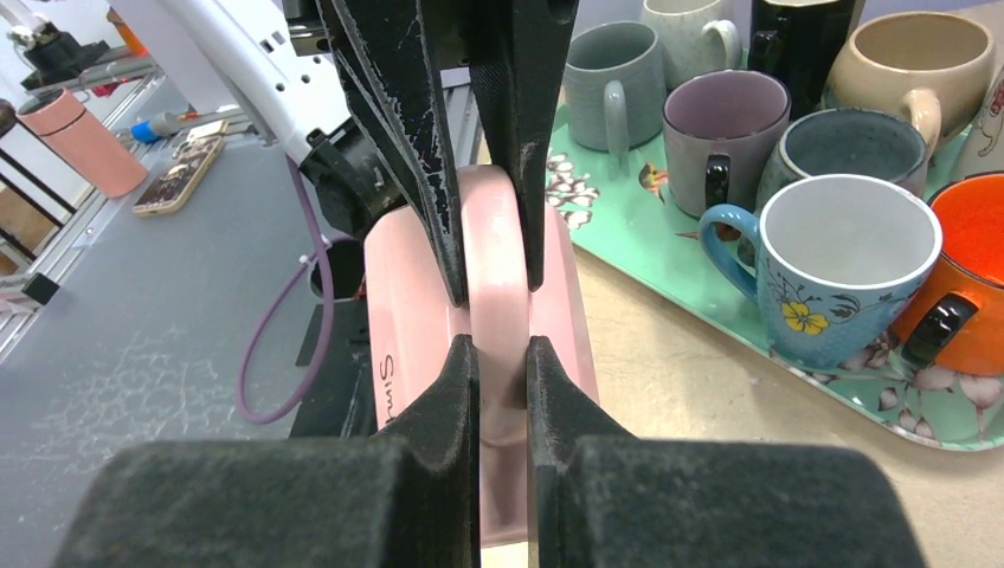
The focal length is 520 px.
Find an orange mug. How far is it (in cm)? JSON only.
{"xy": [950, 324], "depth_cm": 25.0}
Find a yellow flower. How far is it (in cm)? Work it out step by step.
Location: (806, 322)
Edges: (781, 305), (822, 331)
Apparent size = sqrt((822 - 781)^2 + (331 - 305)^2) = 49 px
Physical size: about 2.5 cm
Depth = focal length * physical size / apparent size = 520 * 2.5 / 49 = 26.5 cm
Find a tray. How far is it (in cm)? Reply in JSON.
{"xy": [935, 405], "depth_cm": 29.7}
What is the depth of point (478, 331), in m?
0.130
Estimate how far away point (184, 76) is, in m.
0.856
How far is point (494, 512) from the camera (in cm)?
13.7
